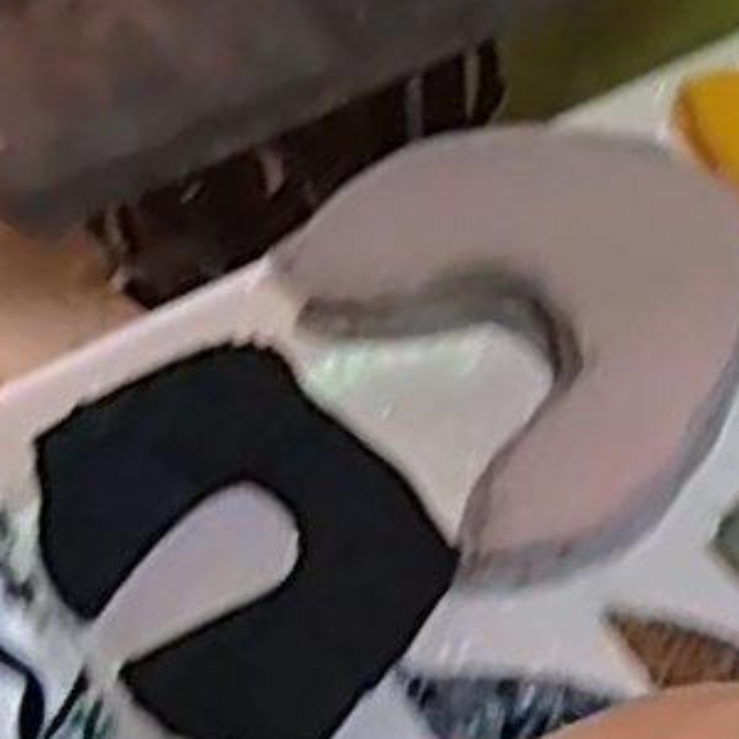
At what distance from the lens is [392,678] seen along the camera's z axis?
63.0cm

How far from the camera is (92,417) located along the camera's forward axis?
65.4 cm

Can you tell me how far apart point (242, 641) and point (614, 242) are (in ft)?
0.722

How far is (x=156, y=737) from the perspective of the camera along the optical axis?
631 millimetres

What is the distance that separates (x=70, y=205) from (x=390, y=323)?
192mm

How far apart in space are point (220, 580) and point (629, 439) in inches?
6.85

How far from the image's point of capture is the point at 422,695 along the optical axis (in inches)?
24.82

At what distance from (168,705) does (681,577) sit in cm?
20.9

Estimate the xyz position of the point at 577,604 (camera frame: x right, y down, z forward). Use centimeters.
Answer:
(8.3, 9.3, 63.9)

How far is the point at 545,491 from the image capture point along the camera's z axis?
2.042 ft

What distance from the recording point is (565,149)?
0.678m

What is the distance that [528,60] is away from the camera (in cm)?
118.2

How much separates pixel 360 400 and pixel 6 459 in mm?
147

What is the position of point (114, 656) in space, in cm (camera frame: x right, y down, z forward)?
(-10.0, 11.3, 64.3)

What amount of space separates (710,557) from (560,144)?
18.1 cm

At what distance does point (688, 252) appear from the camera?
2.176 feet

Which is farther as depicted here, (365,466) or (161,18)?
(161,18)

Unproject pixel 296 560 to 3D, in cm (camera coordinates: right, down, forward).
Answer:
(-2.9, 7.7, 65.3)

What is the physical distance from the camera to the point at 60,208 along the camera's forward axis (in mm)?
787
